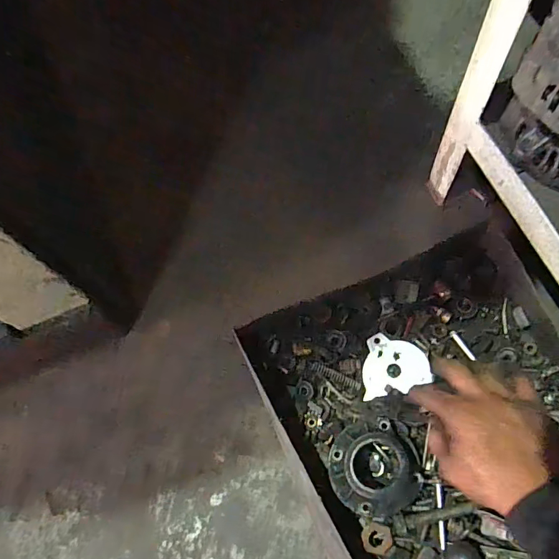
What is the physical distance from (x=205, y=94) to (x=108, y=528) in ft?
1.68

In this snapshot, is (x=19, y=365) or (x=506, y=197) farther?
(x=19, y=365)

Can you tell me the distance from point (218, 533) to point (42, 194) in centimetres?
37.2

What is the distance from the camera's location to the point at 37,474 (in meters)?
0.49

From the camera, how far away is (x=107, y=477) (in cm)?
47.3

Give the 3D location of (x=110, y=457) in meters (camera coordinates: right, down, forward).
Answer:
(-0.176, 0.191, 0.481)

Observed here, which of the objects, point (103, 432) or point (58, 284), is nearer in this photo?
point (58, 284)

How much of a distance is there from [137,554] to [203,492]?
0.08m

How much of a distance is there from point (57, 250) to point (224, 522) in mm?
320

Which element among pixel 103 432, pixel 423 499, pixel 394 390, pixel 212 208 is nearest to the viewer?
pixel 423 499

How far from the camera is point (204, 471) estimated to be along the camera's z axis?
18.16 inches

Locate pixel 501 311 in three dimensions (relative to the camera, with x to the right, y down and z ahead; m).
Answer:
(0.258, 0.037, 0.483)

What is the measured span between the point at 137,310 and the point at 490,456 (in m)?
0.41

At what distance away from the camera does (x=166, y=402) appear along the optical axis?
50.0cm

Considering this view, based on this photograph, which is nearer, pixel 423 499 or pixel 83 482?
pixel 423 499

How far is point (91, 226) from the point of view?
0.52 m

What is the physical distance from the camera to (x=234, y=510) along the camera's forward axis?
44.1 centimetres

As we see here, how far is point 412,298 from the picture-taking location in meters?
0.49

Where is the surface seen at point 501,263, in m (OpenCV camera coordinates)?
(0.259, -0.018, 0.492)

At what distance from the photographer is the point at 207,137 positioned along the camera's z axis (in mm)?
611

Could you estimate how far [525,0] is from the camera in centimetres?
34.1

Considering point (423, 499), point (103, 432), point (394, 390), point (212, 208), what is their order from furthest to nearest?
point (212, 208)
point (103, 432)
point (394, 390)
point (423, 499)

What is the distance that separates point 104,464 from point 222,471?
0.407ft
